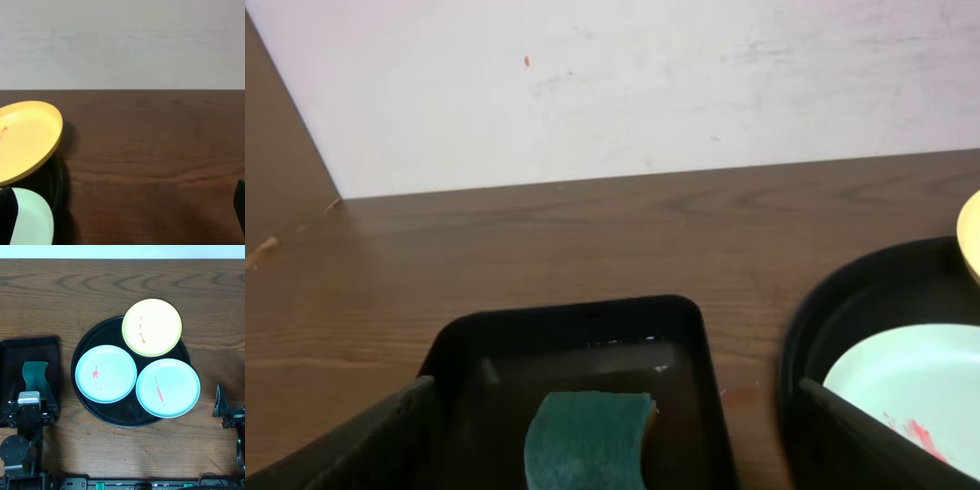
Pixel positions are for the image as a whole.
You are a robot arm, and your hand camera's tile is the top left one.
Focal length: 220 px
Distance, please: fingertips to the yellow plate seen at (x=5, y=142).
34.0 cm
